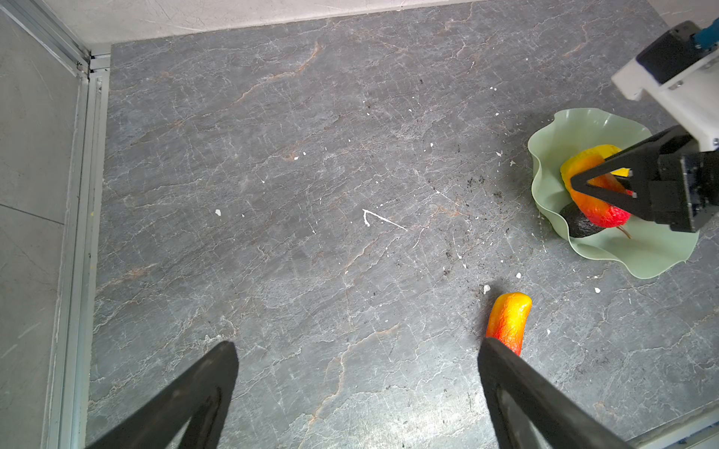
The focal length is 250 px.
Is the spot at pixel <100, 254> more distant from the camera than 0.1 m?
yes
